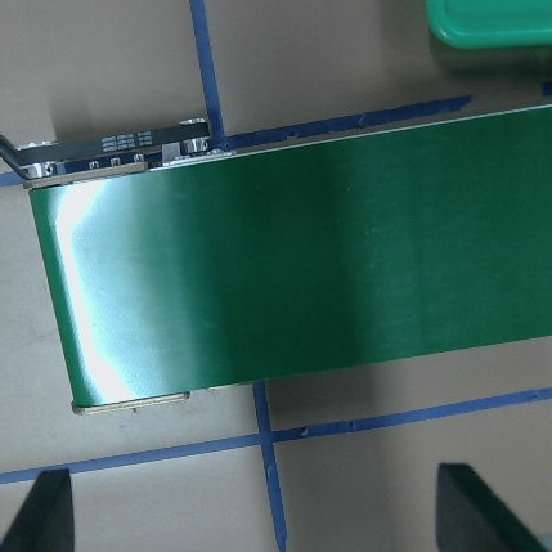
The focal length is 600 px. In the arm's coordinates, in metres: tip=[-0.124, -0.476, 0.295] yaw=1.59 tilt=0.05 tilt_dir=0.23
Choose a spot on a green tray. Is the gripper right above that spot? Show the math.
Green tray: pixel (487, 0)
Where the gripper would land: (221, 297)
Gap right in the picture ≈ 0.192 m
Gap up in the picture ≈ 0.196 m
Picture right, in the arm's axes = (cos(yaw), sin(yaw)) = (cos(1.59), sin(1.59)) = (-0.019, 1.000)
Picture up, in the arm's axes = (-sin(yaw), cos(yaw)) = (-1.000, -0.019)
Move = gap right × picture right + gap up × picture up = 0.192 × (-0.019, 1.000) + 0.196 × (-1.000, -0.019) = (-0.200, 0.188) m
Target = tip + move = (-0.124, -0.476) + (-0.200, 0.188) = (-0.324, -0.288) m
Distance to move = √((-0.200)² + 0.188²) = 0.274 m
Lined up (within 0.02 m)? 0.274 ≥ 0.02, so no
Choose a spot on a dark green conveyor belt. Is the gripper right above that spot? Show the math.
Dark green conveyor belt: pixel (458, 234)
Where the gripper would land: (221, 297)
Gap right in the picture ≈ 0.153 m
Gap up in the picture ≈ 0.038 m
Picture right, in the arm's axes = (cos(yaw), sin(yaw)) = (cos(1.59), sin(1.59)) = (-0.019, 1.000)
Picture up, in the arm's axes = (-sin(yaw), cos(yaw)) = (-1.000, -0.019)
Move = gap right × picture right + gap up × picture up = 0.153 × (-0.019, 1.000) + 0.038 × (-1.000, -0.019) = (-0.041, 0.152) m
Target = tip + move = (-0.124, -0.476) + (-0.041, 0.152) = (-0.165, -0.324) m
Distance to move = √((-0.041)² + 0.152²) = 0.157 m
Lined up (within 0.02 m)? 0.157 ≥ 0.02, so no
